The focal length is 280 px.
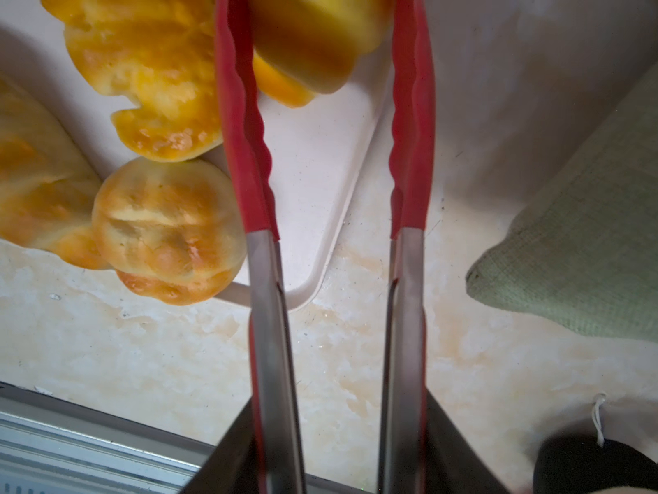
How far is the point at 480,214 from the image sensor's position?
181mm

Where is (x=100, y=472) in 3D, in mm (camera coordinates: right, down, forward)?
(-233, 214, 292)

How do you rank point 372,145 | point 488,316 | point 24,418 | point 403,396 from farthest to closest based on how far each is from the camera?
point 24,418
point 488,316
point 372,145
point 403,396

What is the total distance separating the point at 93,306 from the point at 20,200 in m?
0.100

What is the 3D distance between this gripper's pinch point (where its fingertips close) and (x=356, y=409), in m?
0.184

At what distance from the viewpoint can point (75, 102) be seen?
0.512ft

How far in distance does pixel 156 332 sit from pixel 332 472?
0.221m

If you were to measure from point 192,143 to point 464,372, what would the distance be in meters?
0.254

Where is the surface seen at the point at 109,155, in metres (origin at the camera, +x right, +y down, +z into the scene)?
(-0.130, -0.051, 0.167)

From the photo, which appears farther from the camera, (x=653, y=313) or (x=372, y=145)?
(x=372, y=145)

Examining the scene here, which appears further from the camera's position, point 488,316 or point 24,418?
point 24,418

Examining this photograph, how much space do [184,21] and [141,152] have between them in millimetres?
54

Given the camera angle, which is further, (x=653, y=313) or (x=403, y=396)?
(x=653, y=313)

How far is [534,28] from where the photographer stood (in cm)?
14.1

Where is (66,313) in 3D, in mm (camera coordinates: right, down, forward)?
(-199, 47, 217)

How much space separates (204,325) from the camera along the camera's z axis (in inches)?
8.66

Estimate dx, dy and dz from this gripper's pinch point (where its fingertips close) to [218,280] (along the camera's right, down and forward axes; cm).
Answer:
(-6.7, -3.1, 6.6)

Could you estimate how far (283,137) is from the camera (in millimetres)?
163

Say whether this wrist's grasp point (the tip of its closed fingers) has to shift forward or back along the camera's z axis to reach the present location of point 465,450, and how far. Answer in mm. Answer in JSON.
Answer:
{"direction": "back", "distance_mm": 42}

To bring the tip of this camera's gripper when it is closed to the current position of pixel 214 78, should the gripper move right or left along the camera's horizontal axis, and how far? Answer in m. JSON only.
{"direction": "left", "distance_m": 0.052}

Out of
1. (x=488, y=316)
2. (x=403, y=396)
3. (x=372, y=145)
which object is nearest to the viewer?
(x=403, y=396)

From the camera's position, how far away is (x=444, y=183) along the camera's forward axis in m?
0.173

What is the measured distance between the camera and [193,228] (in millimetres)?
140

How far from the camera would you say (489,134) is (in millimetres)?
161

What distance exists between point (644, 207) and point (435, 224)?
0.099 m

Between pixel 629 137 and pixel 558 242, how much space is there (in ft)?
0.135

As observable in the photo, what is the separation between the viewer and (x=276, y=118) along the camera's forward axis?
159 mm
